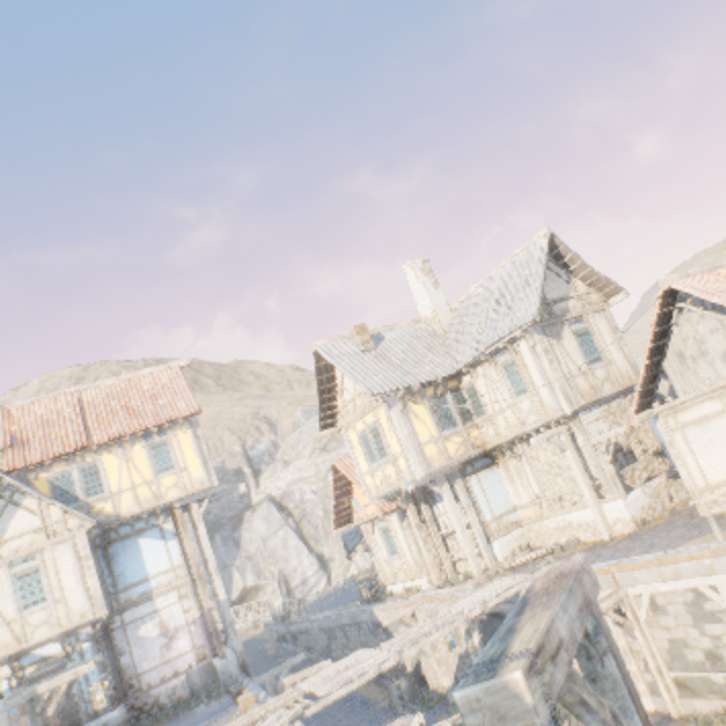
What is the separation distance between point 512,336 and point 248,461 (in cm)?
5083

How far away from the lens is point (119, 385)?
97.6ft

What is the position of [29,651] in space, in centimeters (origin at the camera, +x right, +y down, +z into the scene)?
(-1082, 950, 2459)

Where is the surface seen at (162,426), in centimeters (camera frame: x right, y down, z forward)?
(-774, 244, 2790)

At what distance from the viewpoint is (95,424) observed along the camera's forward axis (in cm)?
2797

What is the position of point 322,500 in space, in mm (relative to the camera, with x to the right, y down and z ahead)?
(-3370, 12830, 64461)

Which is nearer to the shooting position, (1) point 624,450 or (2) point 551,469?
(1) point 624,450

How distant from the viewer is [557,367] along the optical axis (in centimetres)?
2043

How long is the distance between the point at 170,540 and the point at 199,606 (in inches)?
106

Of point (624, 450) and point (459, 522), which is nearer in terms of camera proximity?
point (624, 450)

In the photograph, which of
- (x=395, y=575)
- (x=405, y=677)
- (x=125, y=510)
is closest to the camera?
(x=405, y=677)

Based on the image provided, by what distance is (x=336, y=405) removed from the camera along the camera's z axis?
26.2m

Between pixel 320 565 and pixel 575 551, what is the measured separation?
43.5 m

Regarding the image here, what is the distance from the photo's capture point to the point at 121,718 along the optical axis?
24.2 m

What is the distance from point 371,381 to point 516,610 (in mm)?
19996

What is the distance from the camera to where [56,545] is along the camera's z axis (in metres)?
25.4

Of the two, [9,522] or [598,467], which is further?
[9,522]

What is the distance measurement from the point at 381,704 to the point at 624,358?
636 inches

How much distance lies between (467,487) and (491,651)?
71.3 ft

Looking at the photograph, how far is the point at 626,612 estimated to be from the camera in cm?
1527

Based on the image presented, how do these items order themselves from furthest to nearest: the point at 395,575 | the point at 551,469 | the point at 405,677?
the point at 395,575 → the point at 405,677 → the point at 551,469

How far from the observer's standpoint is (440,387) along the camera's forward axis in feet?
78.5

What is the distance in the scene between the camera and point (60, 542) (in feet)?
83.4
